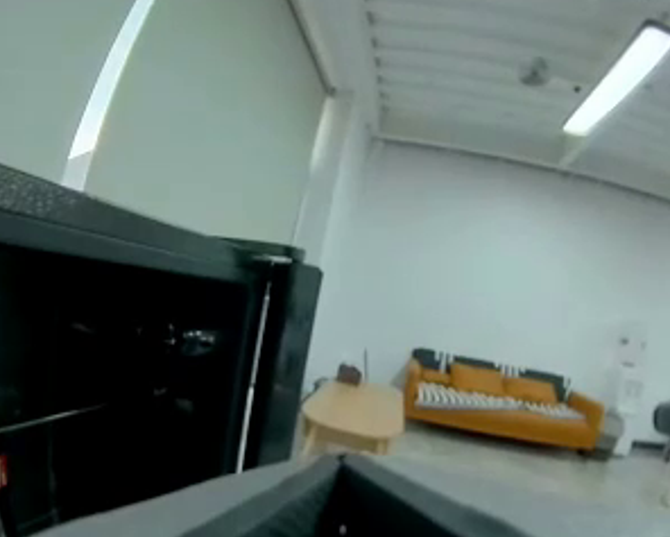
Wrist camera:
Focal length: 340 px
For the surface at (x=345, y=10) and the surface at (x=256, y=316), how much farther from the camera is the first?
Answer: 144.1 centimeters
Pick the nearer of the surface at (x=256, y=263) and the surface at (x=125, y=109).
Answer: the surface at (x=256, y=263)
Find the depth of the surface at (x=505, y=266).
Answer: 315.1 centimeters
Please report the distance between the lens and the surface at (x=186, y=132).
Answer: 117.6 centimeters
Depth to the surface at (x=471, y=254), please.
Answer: 322.3 centimeters
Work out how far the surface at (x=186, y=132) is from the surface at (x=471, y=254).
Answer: 280.8 centimeters
